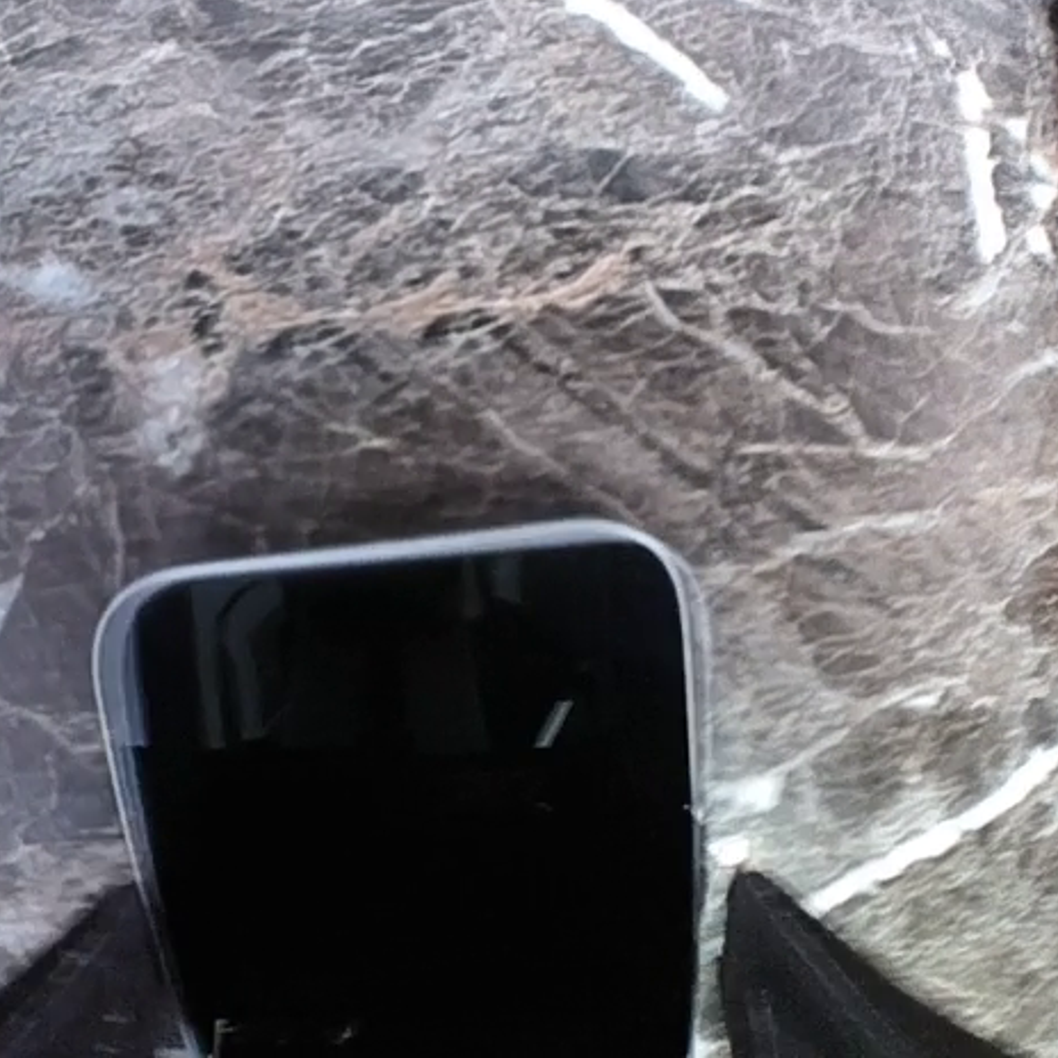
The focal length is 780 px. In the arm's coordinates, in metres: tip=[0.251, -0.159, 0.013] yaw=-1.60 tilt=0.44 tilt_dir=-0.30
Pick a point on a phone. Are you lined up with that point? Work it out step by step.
Phone: pixel (407, 760)
Going straight down, the gripper lands at: (440, 914)
Gap right in the picture ≈ -0.004 m
Gap up in the picture ≈ 0.022 m
Picture right, in the arm's axes = (cos(yaw), sin(yaw)) = (cos(-1.60), sin(-1.60)) = (-0.029, -1.000)
Picture up, in the arm's axes = (-sin(yaw), cos(yaw)) = (1.000, -0.029)
Move = gap right * picture right + gap up * picture up = -0.004 * (-0.029, -1.000) + 0.022 * (1.000, -0.029) = (0.022, 0.003) m
New position = tip + move = (0.251, -0.159) + (0.022, 0.003) = (0.273, -0.156) m
Distance to move = sqrt(0.022^2 + 0.003^2) = 0.022 m
Lined up (within 0.02 m)? 0.022 >= 0.02, so no
